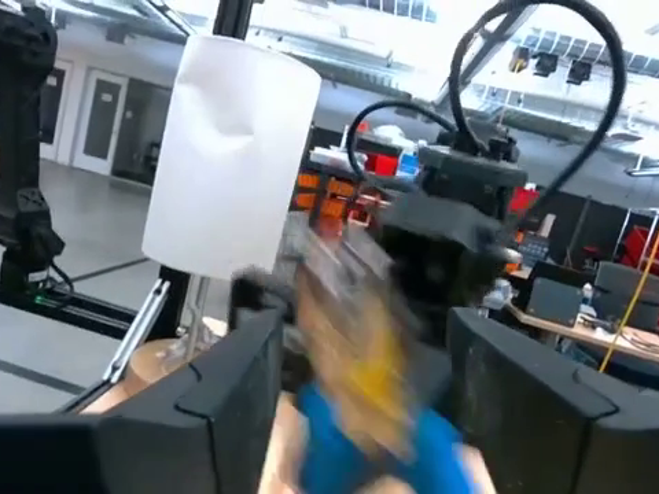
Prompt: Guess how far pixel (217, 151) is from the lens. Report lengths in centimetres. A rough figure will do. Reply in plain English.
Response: From where the picture was taken, pixel (217, 151) is about 45 centimetres away.

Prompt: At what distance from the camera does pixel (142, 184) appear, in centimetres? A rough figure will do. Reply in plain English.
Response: Measured from the camera, pixel (142, 184) is 524 centimetres away.

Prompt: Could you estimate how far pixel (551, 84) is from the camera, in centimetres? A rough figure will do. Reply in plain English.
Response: Pixel (551, 84) is at a depth of 454 centimetres.

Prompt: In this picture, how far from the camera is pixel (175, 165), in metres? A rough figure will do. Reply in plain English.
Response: Seen from the camera, pixel (175, 165) lies at a depth of 0.46 metres.

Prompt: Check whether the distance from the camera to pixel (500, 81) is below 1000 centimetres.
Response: Yep

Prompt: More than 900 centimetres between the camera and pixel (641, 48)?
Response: Nope

